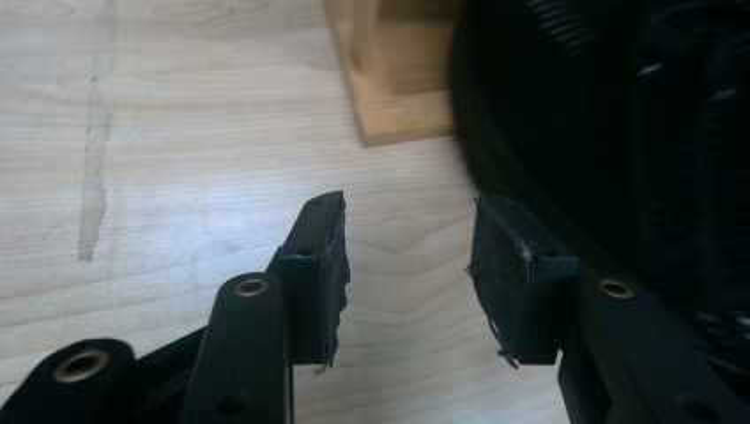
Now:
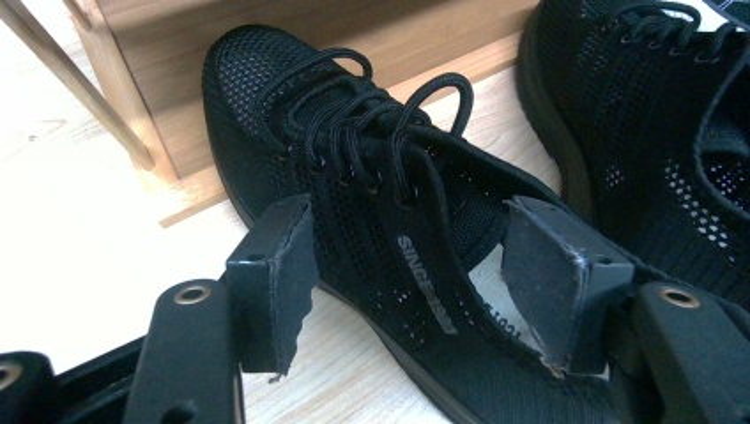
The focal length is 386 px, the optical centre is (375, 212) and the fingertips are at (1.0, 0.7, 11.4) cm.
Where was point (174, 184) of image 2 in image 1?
[389, 99]
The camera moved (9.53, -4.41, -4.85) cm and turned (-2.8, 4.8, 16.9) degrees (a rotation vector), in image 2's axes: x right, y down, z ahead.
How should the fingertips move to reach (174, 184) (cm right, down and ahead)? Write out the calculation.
Match in image 1: (389, 99)
Lens distortion: small
Without the rotation = (389, 99) rotated by (2.8, -4.8, -16.9) degrees = (320, 84)
Disparity in x = 320 - 174 = 146 px
Pixels from centre = 320 - 375 = -55 px
Depth = (focal length * move right - pixels from centre * move ahead) / disparity = (386 * 9.53 - (-55) * (-4.85)) / 146 = (3678.58 - 266.75) / 146 = 3411.83 / 146 = 23.4 cm
Right of the camera = (x - centre x) * depth / focal length = (174 - 375) * 23.4 / 386 = -12.2 cm
Down from the camera = (y - centre y) * depth / focal length = (184 - 212) * 23.4 / 386 = -1.7 cm
Offset = (right, down, depth) - fingertips = (-12.2, -1.7, 23.4) - (1.0, 0.7, 11.4) = (-13.2, -2.4, 12.0) cm
Would closing now pinch that exact spot? no
